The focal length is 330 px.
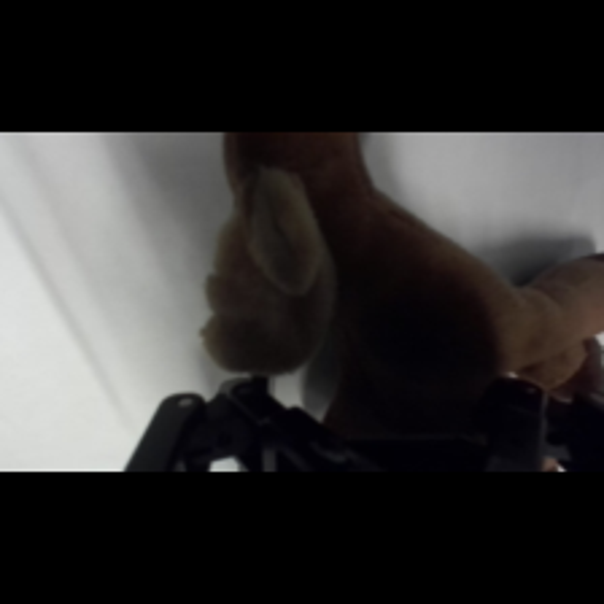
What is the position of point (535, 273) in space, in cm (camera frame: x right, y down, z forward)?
(9.9, -1.4, 13.9)

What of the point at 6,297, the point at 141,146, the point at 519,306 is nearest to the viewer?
the point at 519,306

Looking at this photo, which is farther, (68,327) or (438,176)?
(68,327)

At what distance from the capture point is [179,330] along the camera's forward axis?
0.484ft

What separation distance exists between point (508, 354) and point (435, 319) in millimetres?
24

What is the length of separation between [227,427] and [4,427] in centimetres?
14.7

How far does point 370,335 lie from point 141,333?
0.102m

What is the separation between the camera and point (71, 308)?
0.144 metres

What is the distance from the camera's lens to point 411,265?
4.16 inches

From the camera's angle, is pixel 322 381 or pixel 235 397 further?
pixel 322 381

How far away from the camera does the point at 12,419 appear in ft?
0.541

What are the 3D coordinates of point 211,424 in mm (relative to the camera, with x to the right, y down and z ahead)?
(-28, 36, 100)

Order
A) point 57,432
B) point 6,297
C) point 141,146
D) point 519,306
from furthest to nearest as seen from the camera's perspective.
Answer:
point 57,432
point 6,297
point 141,146
point 519,306

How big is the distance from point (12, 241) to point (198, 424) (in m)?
0.113

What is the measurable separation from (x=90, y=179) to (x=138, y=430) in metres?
0.120

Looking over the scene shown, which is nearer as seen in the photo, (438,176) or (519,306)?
(519,306)

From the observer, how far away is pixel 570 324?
0.107 metres

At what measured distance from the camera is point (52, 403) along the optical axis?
162mm

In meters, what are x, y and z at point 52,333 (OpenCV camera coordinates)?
(-0.114, 0.012, 0.148)

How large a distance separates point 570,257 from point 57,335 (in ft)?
0.744

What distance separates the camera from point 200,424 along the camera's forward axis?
99mm

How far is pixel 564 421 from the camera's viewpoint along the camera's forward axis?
0.336 feet

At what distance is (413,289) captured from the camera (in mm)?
107
